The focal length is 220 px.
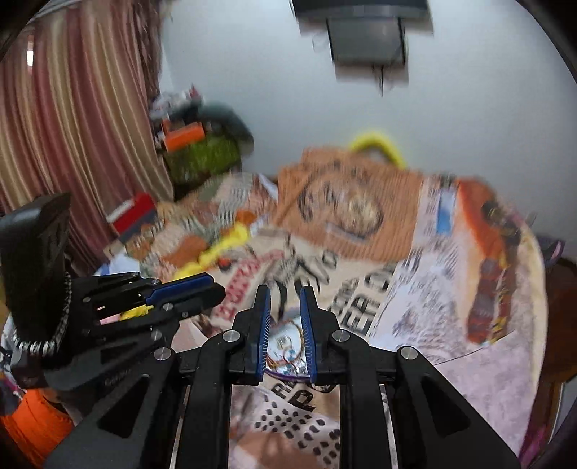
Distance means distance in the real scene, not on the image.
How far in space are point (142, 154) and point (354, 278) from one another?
5.763ft

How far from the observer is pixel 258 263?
1.306ft

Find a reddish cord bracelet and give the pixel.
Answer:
(288,355)

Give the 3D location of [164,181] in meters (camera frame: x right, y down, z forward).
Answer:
(-0.939, -0.457, 1.577)

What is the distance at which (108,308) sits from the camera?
12.6 cm

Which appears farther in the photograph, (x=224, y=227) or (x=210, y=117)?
(x=210, y=117)

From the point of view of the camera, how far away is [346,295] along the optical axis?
1.062ft

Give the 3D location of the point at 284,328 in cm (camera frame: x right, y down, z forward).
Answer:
(0.5, 12.5, 29.1)

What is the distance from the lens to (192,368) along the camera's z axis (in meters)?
0.06

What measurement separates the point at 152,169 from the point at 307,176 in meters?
1.47

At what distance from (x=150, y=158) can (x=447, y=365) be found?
6.347 feet

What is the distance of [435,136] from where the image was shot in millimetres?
928

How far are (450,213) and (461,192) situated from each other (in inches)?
3.64

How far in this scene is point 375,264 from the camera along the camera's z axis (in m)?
0.42

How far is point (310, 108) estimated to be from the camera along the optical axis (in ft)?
4.02

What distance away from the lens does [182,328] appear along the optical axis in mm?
339

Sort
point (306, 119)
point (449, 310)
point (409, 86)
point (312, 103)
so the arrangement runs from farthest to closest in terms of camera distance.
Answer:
point (306, 119)
point (312, 103)
point (409, 86)
point (449, 310)

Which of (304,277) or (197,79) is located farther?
(197,79)
